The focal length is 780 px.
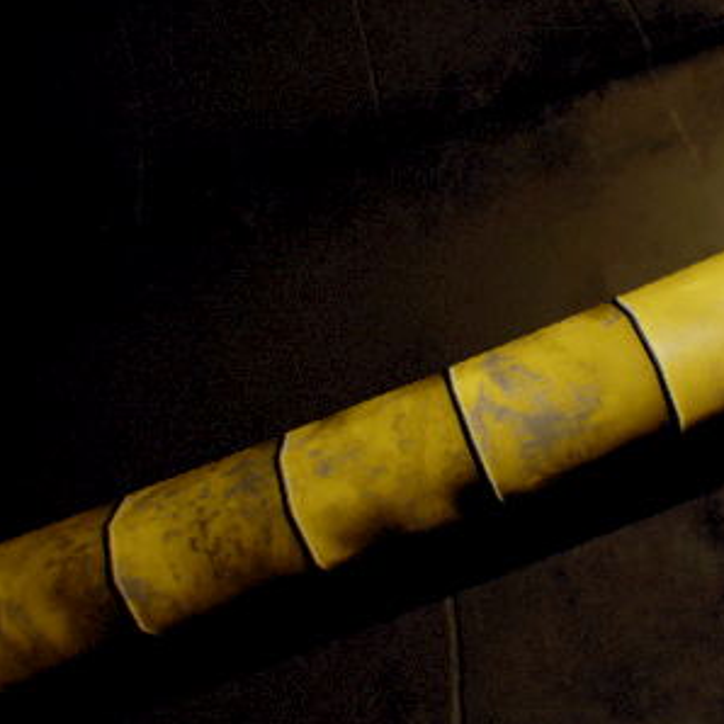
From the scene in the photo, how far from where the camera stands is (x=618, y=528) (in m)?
2.16

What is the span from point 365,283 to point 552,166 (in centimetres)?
96

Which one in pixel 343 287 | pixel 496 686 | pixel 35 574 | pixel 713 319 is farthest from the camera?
pixel 343 287

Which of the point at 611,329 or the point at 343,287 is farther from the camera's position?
the point at 343,287

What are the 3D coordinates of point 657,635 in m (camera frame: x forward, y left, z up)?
(1.87, -0.76, -0.70)

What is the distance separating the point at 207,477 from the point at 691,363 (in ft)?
4.19

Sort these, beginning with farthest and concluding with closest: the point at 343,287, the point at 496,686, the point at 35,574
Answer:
the point at 343,287 > the point at 35,574 > the point at 496,686

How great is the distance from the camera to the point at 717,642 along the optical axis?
1.79 metres

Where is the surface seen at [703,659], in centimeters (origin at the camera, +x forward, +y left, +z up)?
(177, -83, -72)

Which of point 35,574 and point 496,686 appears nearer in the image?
point 496,686

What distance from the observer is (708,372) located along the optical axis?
1.79m

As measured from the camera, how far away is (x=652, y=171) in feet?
10.1

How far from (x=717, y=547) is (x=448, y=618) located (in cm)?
78

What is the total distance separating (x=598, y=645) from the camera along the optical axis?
6.31 feet

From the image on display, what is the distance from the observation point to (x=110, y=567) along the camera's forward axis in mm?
2066

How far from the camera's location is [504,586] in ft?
7.15

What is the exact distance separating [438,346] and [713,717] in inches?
66.2

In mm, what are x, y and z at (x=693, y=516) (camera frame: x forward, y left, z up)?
(2085, -948, -441)

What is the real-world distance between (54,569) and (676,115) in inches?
114

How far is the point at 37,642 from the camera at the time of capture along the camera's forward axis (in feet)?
6.92

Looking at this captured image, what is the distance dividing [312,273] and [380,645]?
1.77 meters

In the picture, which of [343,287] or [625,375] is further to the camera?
[343,287]

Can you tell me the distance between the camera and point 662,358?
70.7 inches
